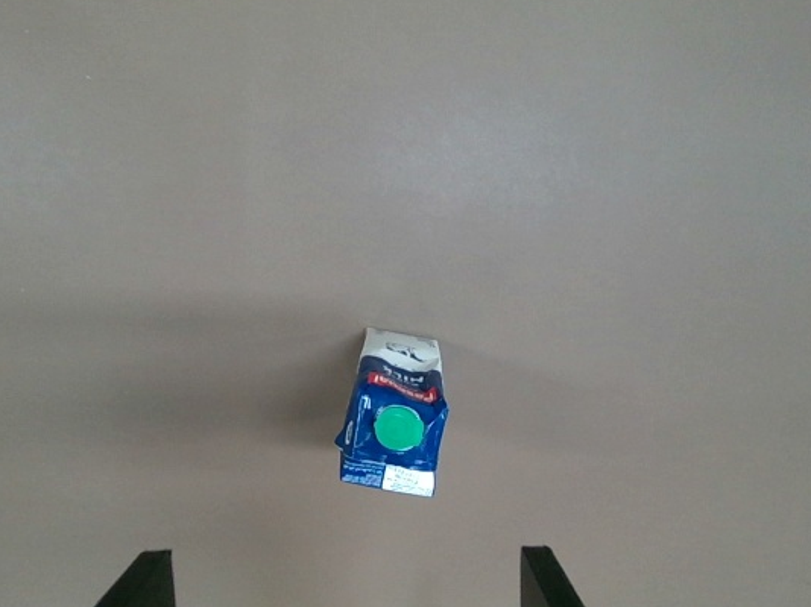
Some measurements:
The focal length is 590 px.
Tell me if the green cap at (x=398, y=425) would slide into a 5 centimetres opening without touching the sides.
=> Yes
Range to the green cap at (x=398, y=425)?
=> The camera is 418 millimetres from the green cap at (x=398, y=425).
